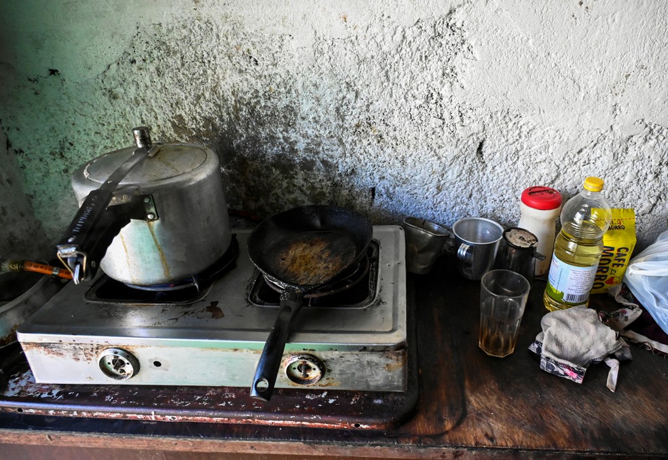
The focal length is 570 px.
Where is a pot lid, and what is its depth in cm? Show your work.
Location: (149, 166)
Edge pixels: (83, 172), (211, 153)
Size in pixels = √((211 - 83)² + (172 - 153)²) = 129 px
Physical size ≈ 22.1 cm
Distance = focal length × physical size / size in pixels = 570 × 22.1 / 129 = 97.7 cm
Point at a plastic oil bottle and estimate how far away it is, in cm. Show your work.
Location: (578, 248)
Edge pixels: (561, 309), (597, 177)
Size in pixels = √((597 - 561)² + (309 - 177)²) = 137 px
Physical size ≈ 26.0 cm
Distance = focal length × physical size / size in pixels = 570 × 26.0 / 137 = 108.2 cm
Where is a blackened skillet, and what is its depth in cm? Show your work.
Location: (302, 268)
Edge pixels: (250, 395), (329, 206)
Size in pixels = √((329 - 250)² + (395 - 206)²) = 205 px
Physical size ≈ 38.6 cm
Distance = focal length × physical size / size in pixels = 570 × 38.6 / 205 = 107.3 cm
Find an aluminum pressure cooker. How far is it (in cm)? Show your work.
Location: (147, 214)
Edge pixels: (58, 248), (222, 184)
Size in pixels = √((222 - 58)² + (248 - 184)²) = 176 px
Physical size ≈ 29.4 cm
Distance = focal length × physical size / size in pixels = 570 × 29.4 / 176 = 95.2 cm
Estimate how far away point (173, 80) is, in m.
1.182
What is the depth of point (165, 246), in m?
0.951
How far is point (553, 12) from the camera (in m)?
1.006
